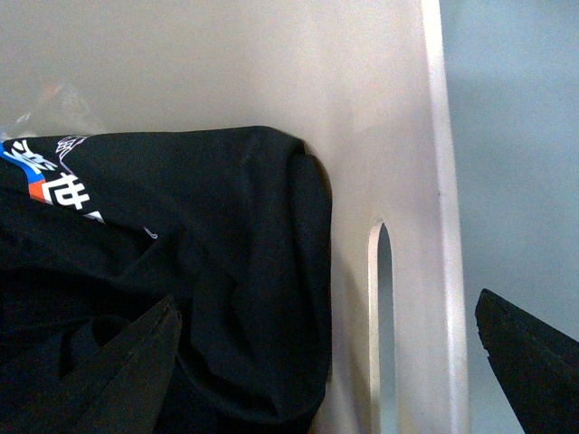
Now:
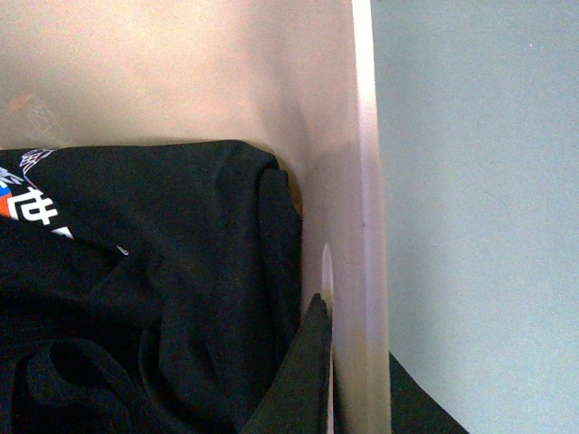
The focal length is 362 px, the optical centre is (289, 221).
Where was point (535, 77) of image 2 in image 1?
out of view
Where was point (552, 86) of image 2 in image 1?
out of view
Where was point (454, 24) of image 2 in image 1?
out of view
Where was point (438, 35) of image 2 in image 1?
out of view
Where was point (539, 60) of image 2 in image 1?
out of view
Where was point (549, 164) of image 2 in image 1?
out of view
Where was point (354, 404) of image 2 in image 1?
on the gripper
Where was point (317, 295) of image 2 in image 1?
on the gripper
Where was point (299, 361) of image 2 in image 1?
on the gripper
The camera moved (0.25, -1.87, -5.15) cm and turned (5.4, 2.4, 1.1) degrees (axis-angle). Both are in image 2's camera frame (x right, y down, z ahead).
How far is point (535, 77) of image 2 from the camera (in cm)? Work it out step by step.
Match in image 1: out of view, so can't triangulate
Depth by eye: about 39.1 cm
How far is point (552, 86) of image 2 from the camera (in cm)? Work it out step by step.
Match in image 1: out of view, so can't triangulate
Depth by eye: about 39.0 cm
